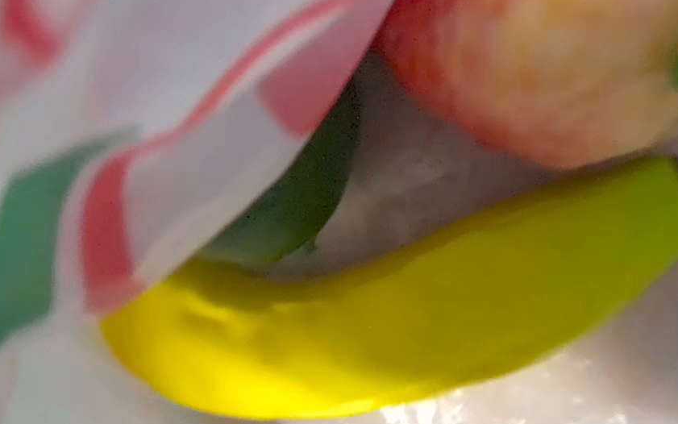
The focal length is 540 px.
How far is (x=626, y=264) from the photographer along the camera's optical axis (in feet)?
0.359

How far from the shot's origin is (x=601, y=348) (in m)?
0.122

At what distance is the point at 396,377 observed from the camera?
0.123 m

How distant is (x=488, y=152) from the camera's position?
123mm

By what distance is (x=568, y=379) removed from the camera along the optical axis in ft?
0.416

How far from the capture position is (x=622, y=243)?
10.9cm

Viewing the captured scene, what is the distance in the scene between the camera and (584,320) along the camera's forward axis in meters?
0.112

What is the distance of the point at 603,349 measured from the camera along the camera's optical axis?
0.122m

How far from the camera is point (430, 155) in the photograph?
12.9 centimetres

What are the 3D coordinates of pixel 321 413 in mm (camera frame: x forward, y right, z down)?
(130, -4, 42)
